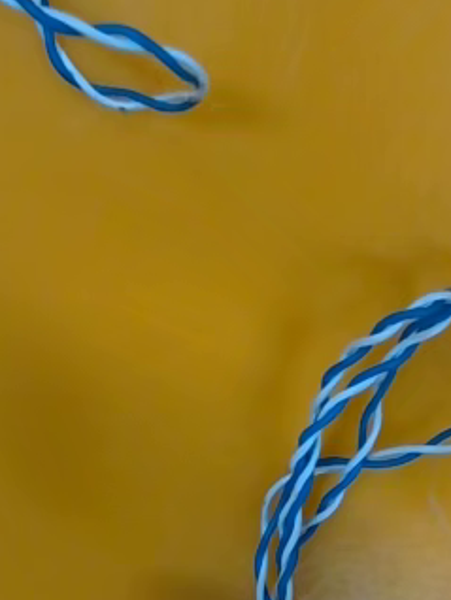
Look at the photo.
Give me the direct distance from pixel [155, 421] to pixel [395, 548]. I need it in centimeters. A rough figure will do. Close to 4 centimeters.
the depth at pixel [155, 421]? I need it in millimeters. 115 millimeters, roughly.
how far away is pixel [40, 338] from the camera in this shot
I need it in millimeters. It's about 112 millimeters away.
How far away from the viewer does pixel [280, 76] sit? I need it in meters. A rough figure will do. About 0.10 meters from the camera.
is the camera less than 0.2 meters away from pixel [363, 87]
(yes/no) Yes
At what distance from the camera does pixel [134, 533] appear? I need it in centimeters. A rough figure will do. 12 centimeters, roughly.
